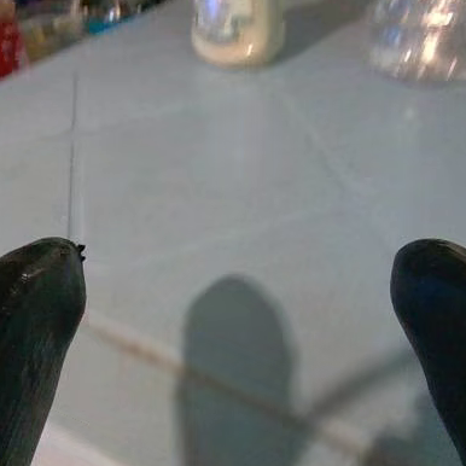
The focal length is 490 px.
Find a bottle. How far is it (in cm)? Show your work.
Location: (238, 27)
Edges: (194, 6), (281, 6)
Span in pixels = 281 - 194 = 87 px
True span ≈ 5.2 cm
Depth = focal length * true span / span in pixels = 490 * 5.2 / 87 = 29.3 cm
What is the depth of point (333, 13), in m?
0.390
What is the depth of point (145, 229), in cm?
18.6
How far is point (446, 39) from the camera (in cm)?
25.9
